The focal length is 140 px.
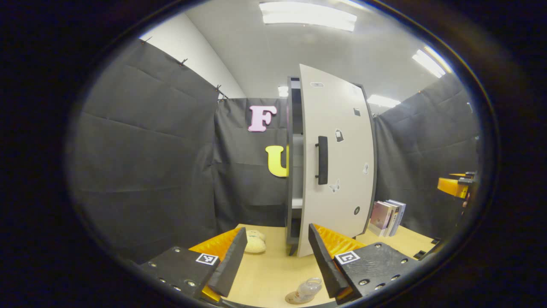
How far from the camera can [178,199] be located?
1.514 feet

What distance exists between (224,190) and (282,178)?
314 mm

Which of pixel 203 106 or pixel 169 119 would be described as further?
pixel 203 106

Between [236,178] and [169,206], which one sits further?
[236,178]

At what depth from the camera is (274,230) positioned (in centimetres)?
49.8

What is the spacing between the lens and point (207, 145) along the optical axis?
27.10 inches

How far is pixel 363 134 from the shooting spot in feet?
1.025

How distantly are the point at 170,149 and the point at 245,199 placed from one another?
458 millimetres

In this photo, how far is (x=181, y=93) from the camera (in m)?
0.512

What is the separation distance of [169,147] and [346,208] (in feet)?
2.198

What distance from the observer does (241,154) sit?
72.2cm

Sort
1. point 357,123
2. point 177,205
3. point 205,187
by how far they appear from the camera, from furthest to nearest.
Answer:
point 205,187 → point 177,205 → point 357,123

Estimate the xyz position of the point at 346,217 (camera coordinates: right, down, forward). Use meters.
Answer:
(0.183, 0.175, 0.275)

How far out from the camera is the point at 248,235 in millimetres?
370

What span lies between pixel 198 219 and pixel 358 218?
2.198 ft

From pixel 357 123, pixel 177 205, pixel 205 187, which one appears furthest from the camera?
pixel 205 187

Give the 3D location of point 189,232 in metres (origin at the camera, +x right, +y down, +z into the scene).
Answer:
(-0.395, 0.409, 0.455)

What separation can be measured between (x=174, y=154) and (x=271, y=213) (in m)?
0.569

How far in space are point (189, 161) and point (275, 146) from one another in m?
0.457

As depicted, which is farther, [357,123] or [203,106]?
[203,106]

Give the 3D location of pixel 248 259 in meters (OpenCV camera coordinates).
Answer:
(-0.075, 0.349, 0.294)

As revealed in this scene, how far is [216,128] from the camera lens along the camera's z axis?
0.747m

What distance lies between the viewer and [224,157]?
0.706m
